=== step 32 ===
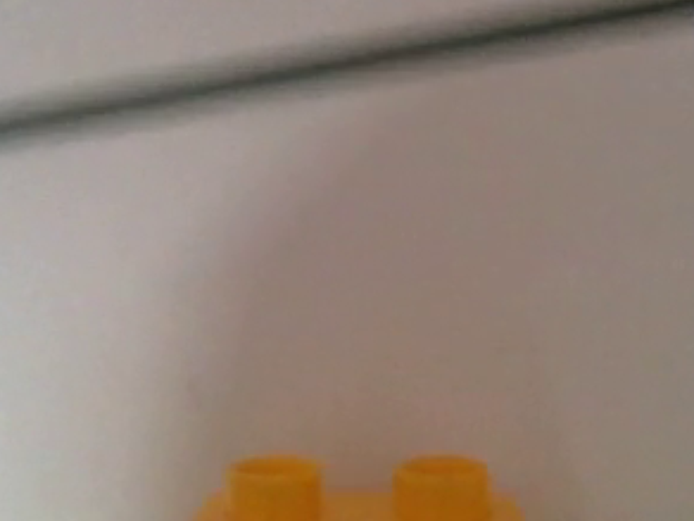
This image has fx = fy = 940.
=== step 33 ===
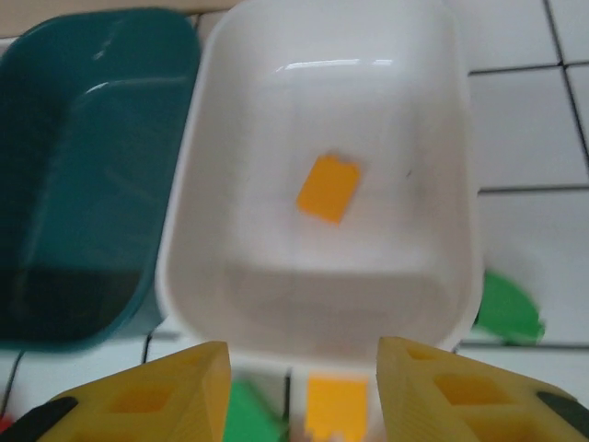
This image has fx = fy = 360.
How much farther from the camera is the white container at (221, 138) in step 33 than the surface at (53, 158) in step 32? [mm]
147 mm

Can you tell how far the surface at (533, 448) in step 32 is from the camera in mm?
107 mm

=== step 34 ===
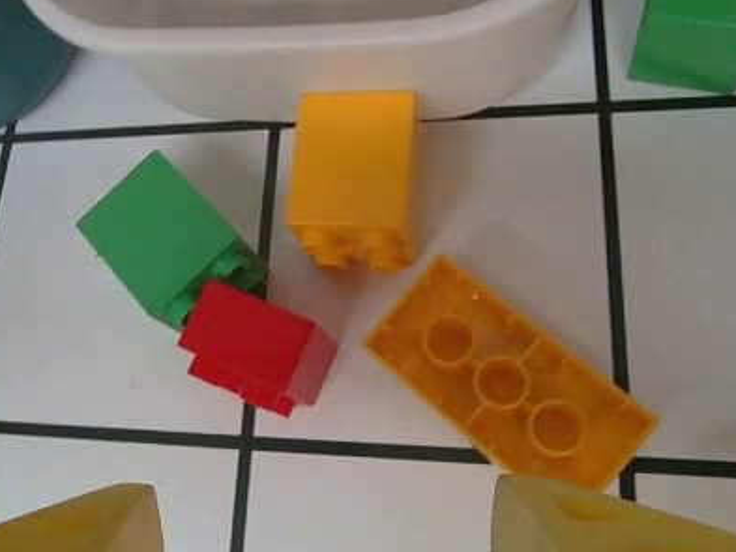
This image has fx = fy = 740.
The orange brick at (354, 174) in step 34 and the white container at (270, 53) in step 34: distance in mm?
39 mm

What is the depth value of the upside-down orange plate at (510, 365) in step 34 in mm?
183 mm

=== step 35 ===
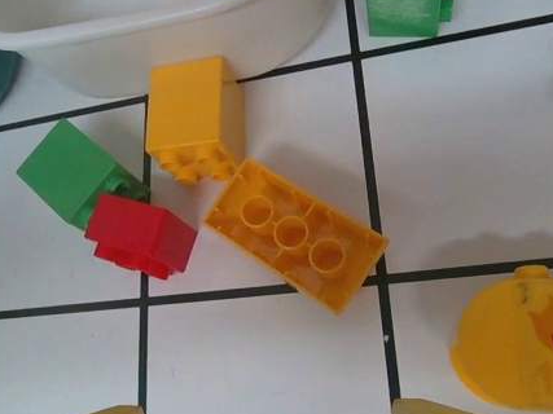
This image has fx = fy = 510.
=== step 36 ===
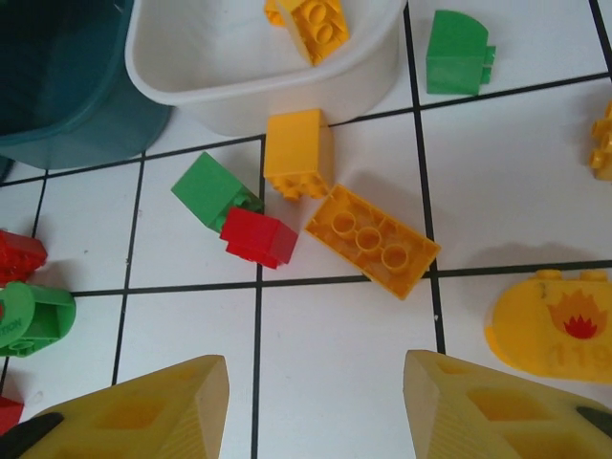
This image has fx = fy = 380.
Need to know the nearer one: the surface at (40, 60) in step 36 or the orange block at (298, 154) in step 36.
the orange block at (298, 154) in step 36

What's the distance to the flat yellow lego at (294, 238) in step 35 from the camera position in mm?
190 mm

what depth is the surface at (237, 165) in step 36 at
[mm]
255 mm

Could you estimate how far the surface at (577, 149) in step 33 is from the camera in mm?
244 mm

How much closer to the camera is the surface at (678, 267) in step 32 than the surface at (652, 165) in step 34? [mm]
106 mm

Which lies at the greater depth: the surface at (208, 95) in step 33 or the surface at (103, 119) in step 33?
the surface at (103, 119) in step 33

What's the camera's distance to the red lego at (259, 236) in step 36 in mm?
200 mm

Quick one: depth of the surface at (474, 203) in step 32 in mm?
107 mm

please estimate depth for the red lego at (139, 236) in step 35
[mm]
191 mm

